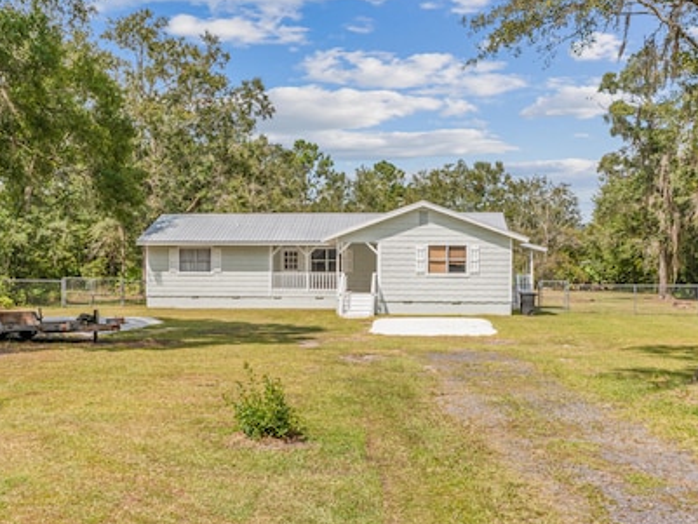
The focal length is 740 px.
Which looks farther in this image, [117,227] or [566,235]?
[566,235]

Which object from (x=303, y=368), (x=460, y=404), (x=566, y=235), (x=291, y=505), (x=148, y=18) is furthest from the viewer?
(x=566, y=235)

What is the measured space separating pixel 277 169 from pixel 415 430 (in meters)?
43.5

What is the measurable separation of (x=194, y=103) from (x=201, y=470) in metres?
40.7

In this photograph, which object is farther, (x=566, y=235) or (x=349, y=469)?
(x=566, y=235)

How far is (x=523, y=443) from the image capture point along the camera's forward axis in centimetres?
784

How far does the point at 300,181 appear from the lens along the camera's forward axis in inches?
2317

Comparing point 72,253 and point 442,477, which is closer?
point 442,477

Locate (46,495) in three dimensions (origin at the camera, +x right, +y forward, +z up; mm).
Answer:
(-2333, 5554, -1798)

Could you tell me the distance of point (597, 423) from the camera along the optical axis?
350 inches

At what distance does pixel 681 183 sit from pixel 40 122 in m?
29.8

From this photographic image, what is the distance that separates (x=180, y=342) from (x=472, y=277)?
40.4ft

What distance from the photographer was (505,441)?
789 centimetres

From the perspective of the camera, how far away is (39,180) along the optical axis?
56.3 feet

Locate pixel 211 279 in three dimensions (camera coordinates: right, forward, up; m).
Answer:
(-5.47, 29.25, -0.69)

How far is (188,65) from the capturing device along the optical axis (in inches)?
1754

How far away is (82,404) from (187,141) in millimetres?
33462

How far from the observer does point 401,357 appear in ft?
47.4

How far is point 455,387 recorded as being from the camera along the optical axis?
442 inches

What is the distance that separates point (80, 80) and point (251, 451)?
42.8 ft

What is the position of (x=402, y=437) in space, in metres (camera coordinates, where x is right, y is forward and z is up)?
(0.56, 7.90, -1.86)

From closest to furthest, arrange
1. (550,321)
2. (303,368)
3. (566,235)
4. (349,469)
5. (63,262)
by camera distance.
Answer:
(349,469) < (303,368) < (550,321) < (63,262) < (566,235)

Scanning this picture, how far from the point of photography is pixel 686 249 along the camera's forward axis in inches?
1729
